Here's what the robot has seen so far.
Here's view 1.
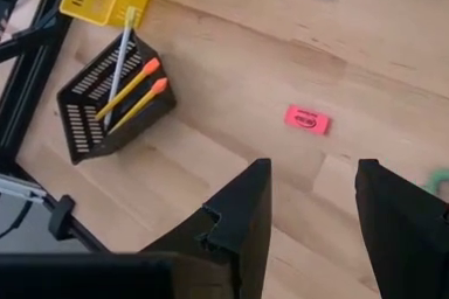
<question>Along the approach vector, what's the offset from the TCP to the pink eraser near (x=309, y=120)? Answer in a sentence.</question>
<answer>Counting only the direction the gripper points, the pink eraser near (x=309, y=120) is ahead of the jaw tips by 265 mm.</answer>
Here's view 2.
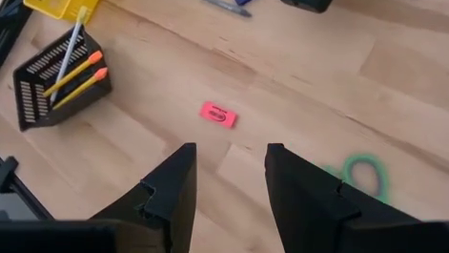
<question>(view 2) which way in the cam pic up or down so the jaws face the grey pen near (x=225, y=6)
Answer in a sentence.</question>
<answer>In the camera picture, the vertical way to aim at the grey pen near (x=225, y=6) is up.</answer>
